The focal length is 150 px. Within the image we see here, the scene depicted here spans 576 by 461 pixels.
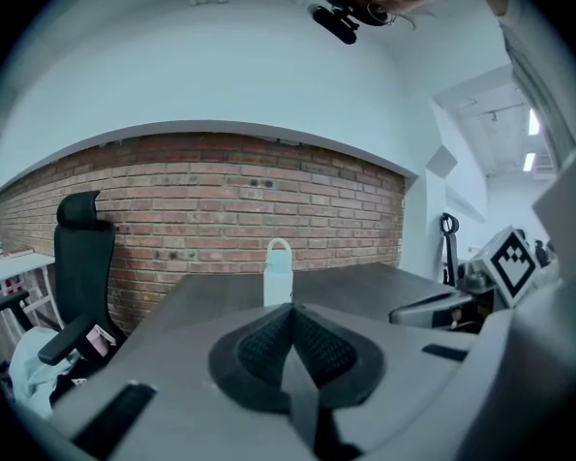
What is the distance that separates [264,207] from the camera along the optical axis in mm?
700

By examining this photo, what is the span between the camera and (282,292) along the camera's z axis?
389 millimetres

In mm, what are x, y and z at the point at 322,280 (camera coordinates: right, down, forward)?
(162, 234, 651)

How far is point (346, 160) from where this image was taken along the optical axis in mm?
802

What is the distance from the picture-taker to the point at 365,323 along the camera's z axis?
60 mm

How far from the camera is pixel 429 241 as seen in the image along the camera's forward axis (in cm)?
80.6

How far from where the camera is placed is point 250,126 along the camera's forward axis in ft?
1.78

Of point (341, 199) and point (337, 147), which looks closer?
point (337, 147)

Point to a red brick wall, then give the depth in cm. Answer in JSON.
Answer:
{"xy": [208, 208], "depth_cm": 63.2}

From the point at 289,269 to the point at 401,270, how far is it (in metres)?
0.78

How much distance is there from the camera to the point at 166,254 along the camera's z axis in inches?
23.14

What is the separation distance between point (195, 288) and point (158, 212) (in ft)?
1.33

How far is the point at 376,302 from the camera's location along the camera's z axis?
17.44 inches

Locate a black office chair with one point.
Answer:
(76, 266)

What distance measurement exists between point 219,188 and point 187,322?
0.55 metres

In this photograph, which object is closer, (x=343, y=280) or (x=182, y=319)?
(x=182, y=319)

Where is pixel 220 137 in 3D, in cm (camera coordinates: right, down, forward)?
(-33.4, -45.7, 61.2)

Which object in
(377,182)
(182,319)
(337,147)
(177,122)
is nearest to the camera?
(182,319)

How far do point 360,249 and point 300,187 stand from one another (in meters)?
0.55
